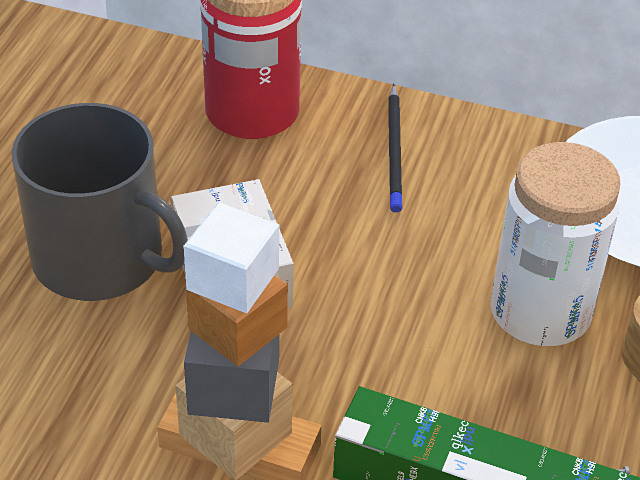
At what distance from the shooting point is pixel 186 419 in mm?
821

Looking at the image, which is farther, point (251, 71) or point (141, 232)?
point (251, 71)

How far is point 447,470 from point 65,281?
0.969 feet

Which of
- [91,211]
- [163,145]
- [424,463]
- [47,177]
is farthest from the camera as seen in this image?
[163,145]

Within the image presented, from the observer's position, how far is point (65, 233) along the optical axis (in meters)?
0.897

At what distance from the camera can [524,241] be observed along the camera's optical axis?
86.1 centimetres

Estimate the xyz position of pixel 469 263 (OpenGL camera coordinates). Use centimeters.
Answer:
(10.4, -1.6, -97.5)

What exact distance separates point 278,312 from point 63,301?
0.236 metres

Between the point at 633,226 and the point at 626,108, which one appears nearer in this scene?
the point at 633,226

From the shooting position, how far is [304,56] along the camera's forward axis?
152.1 cm

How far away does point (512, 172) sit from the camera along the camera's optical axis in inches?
40.98

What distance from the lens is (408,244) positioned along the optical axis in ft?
3.235

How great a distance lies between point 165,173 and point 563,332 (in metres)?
0.318

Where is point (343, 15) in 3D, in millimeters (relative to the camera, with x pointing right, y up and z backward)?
(25, 235, -1465)

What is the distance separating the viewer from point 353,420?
0.822 meters

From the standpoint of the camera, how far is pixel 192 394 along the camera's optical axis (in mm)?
778

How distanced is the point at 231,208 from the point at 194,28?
2.764 ft
